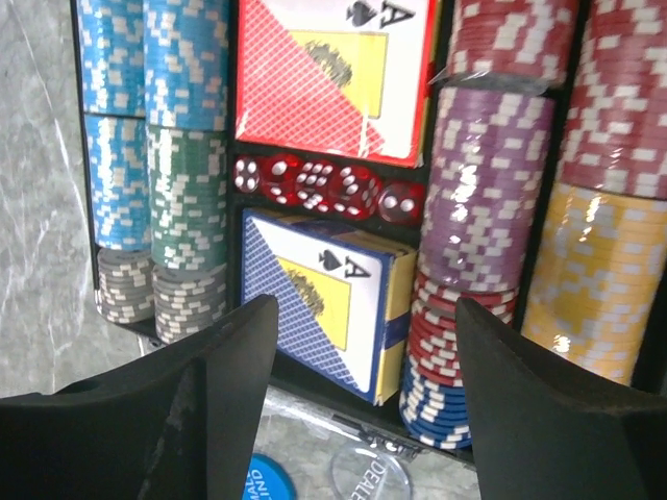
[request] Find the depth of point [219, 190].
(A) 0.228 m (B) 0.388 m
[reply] A
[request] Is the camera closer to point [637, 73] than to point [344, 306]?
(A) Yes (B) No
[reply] A
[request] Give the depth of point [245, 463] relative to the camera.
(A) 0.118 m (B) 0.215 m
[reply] A
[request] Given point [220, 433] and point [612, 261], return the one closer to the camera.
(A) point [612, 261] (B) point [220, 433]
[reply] B
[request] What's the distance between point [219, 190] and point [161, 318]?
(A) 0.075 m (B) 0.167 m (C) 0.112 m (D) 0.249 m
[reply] A
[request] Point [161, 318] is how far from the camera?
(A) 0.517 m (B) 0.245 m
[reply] B
